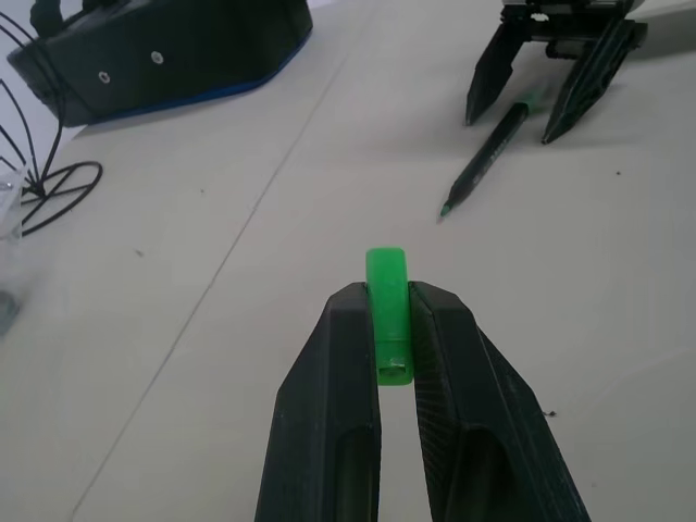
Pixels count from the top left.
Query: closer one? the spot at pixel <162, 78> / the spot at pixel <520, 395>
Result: The spot at pixel <520, 395>.
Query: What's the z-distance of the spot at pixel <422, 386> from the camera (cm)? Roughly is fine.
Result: 8 cm.
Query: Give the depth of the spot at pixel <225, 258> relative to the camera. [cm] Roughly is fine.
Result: 27 cm.
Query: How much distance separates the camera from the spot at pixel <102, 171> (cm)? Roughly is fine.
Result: 45 cm.
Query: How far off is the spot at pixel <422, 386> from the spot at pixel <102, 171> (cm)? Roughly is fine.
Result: 48 cm.
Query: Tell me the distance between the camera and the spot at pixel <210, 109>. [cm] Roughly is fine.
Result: 47 cm.
